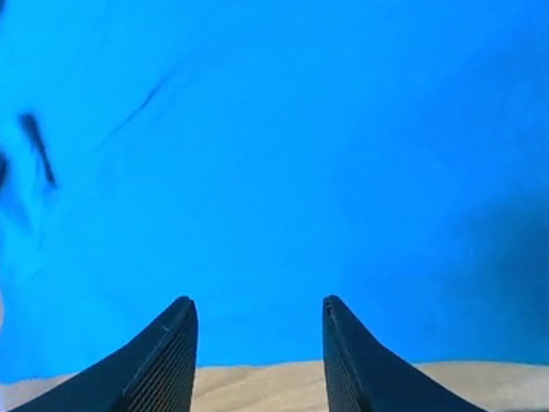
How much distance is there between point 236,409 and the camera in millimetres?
295

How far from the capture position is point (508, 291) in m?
0.16

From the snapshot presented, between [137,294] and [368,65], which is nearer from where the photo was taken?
[368,65]

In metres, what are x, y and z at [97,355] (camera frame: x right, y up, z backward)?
(-0.130, -0.110, -0.440)

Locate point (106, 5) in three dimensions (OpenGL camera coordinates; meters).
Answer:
(-0.087, 0.104, -0.319)

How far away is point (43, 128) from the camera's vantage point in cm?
43.6

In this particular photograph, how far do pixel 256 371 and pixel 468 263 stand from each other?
0.442ft

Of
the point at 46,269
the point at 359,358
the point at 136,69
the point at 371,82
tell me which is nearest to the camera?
the point at 359,358

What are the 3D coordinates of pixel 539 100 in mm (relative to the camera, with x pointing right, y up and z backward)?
(63, 25, -145)

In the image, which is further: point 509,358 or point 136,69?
point 136,69

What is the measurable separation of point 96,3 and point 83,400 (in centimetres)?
28.8

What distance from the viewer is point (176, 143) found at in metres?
0.29

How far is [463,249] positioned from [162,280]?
198 millimetres

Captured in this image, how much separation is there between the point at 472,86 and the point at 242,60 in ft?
0.34

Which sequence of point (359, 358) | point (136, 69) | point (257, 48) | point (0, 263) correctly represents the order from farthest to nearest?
point (0, 263) → point (136, 69) → point (257, 48) → point (359, 358)

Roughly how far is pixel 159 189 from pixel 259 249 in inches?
3.31

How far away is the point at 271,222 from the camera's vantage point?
0.24m

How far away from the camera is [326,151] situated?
0.679ft

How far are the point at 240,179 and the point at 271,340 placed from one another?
7.0 cm

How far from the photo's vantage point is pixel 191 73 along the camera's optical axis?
0.874ft

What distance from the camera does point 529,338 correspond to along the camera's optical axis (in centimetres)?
15.8

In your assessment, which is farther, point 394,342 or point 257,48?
point 257,48

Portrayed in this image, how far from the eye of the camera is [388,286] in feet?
0.64
